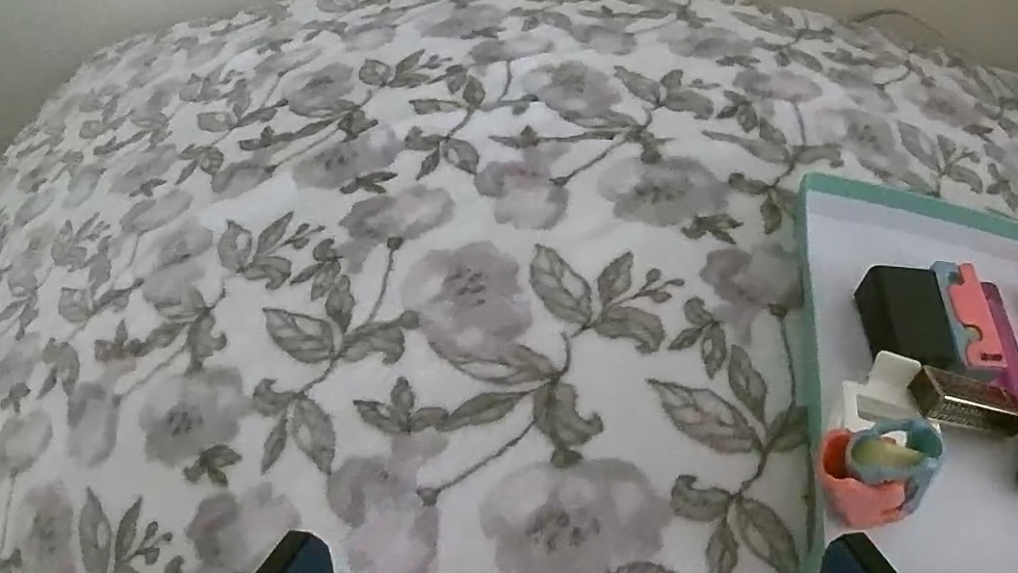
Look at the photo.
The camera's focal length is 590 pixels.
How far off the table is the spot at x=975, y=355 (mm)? 22mm
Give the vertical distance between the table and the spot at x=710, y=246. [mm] 0mm
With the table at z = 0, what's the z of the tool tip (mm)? 109mm
